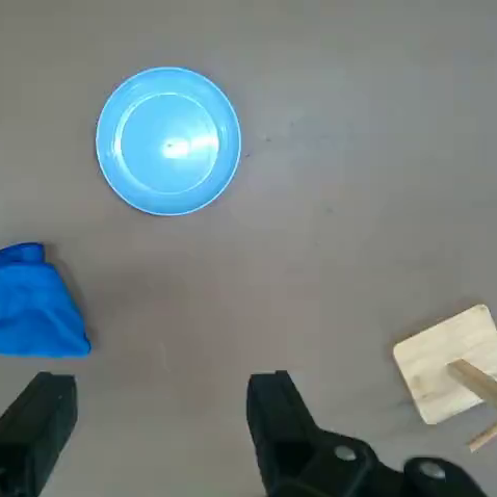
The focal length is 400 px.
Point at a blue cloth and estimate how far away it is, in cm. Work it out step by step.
Pixel: (29, 304)
Edges: (22, 244), (42, 356)
Size in pixels = √((42 − 22)² + (356 − 244)²) = 114 px
Physical size ≈ 16.9 cm
Distance = focal length × physical size ÷ size in pixels = 400 × 16.9 ÷ 114 = 59.3 cm
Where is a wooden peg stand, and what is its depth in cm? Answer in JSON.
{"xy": [458, 364], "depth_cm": 62.2}
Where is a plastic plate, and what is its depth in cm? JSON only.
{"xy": [168, 140], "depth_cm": 56.3}
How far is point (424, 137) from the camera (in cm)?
57.3
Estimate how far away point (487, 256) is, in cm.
60.8
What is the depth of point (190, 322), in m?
0.622
